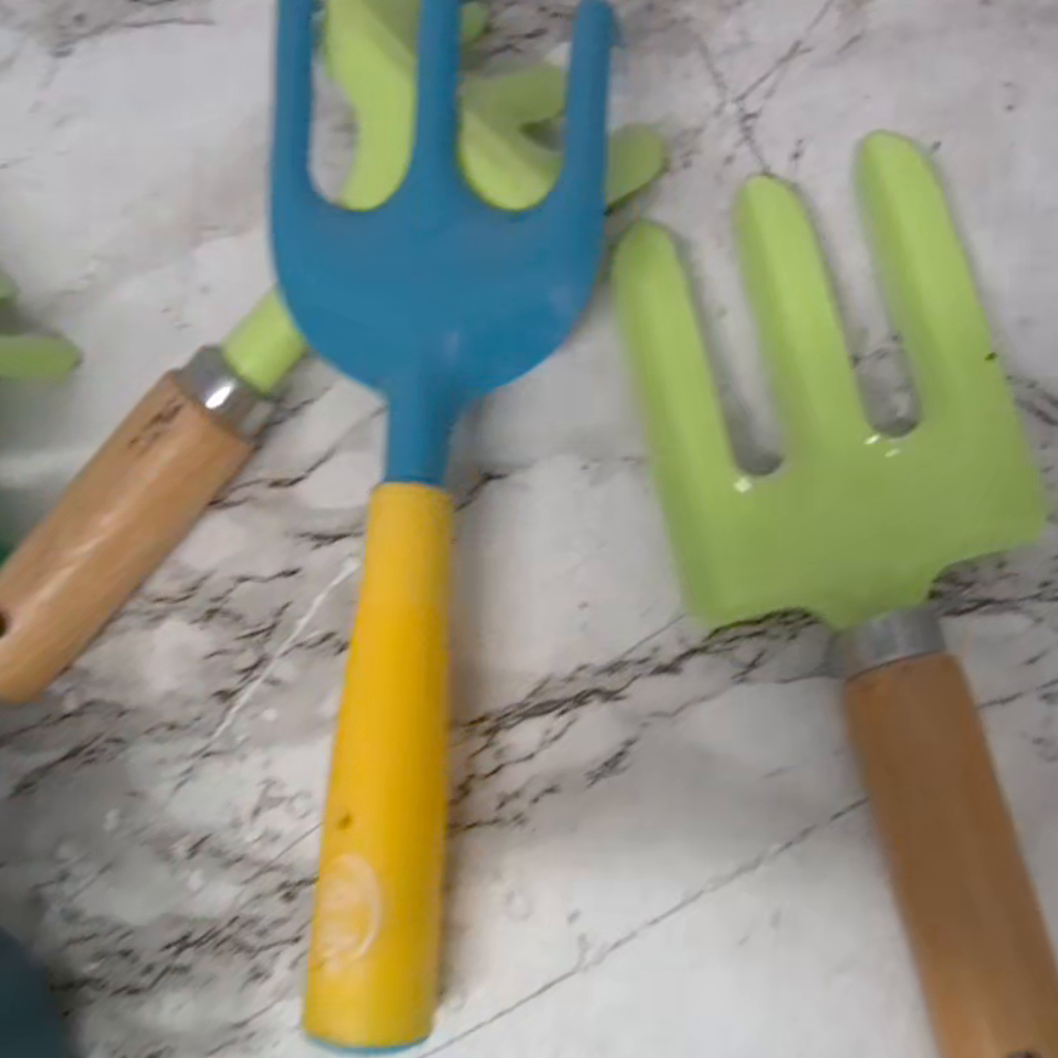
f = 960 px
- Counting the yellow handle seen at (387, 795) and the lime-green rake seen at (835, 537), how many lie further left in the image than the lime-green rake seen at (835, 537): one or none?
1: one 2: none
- 1: one
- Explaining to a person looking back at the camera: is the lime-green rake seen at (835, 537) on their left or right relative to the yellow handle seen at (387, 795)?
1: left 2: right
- 1: left
